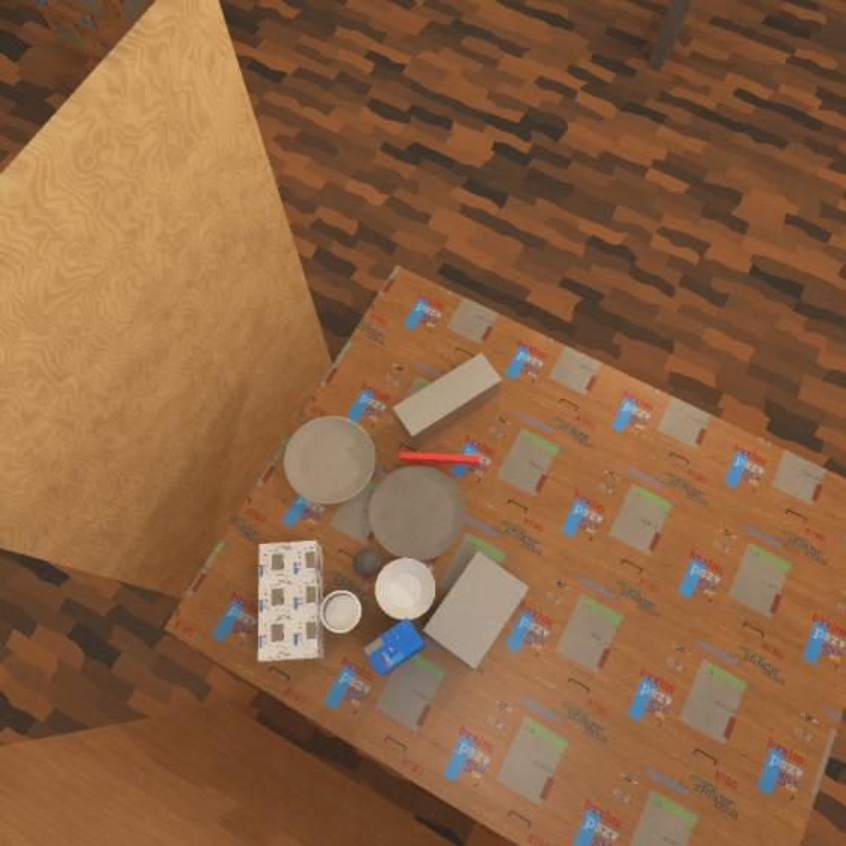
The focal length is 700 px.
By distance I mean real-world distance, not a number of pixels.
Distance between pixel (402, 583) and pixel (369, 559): 6.8 cm
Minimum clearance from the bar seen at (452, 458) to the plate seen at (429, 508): 0.9 cm
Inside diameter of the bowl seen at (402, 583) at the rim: 8.9 cm
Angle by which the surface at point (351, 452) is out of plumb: 89°
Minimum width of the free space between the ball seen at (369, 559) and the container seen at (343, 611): 3.0 cm
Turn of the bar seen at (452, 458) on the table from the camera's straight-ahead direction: 86°
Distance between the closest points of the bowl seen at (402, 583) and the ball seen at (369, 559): 0.9 cm
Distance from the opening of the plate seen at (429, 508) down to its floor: 0.9 cm
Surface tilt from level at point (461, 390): 0°
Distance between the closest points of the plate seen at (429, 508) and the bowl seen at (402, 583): 1.3 cm
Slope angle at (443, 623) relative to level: 0°
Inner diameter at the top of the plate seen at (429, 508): 15.2 cm
